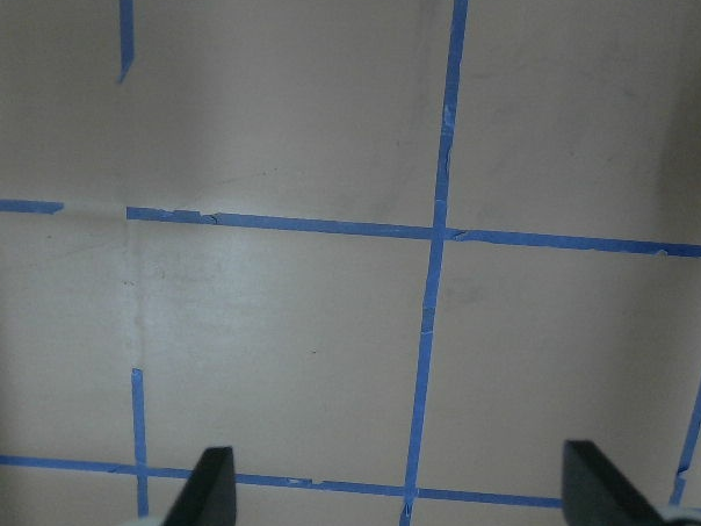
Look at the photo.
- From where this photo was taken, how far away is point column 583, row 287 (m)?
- Around 0.431 m.
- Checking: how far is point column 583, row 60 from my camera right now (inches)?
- That's 15.3 in.
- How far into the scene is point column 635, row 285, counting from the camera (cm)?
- I'd say 42.9 cm.
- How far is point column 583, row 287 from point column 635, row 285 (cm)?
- It's about 4.1 cm.
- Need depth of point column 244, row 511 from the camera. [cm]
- Close to 50.0 cm.
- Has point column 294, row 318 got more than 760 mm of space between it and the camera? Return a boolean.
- False
